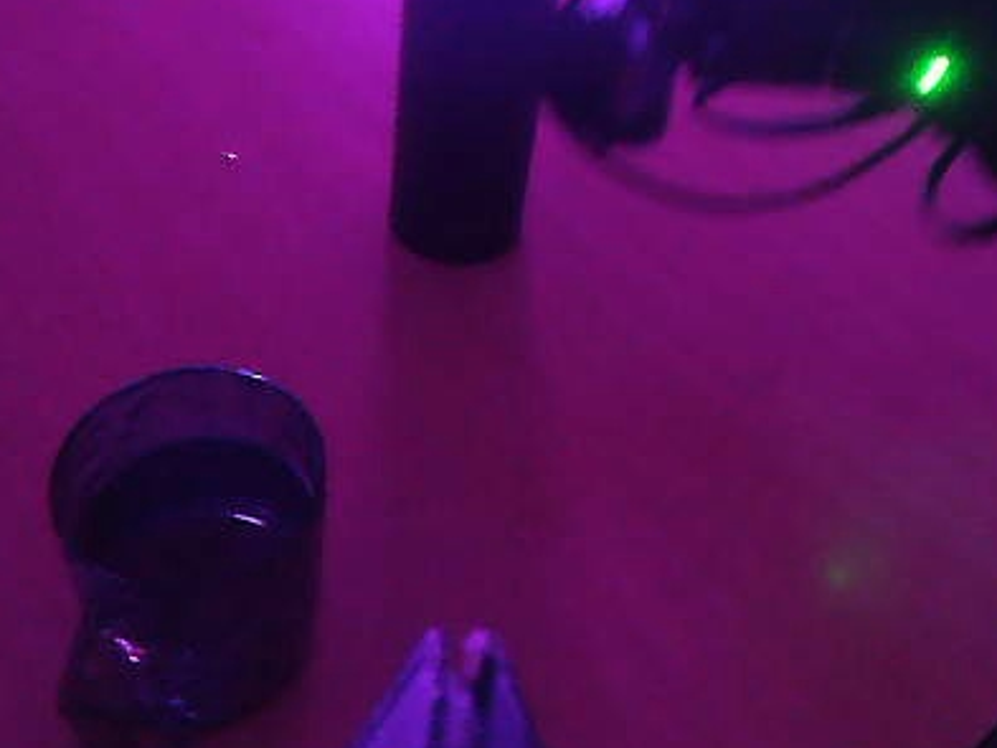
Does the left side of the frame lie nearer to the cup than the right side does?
yes

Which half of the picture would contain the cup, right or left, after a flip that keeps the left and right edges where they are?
left

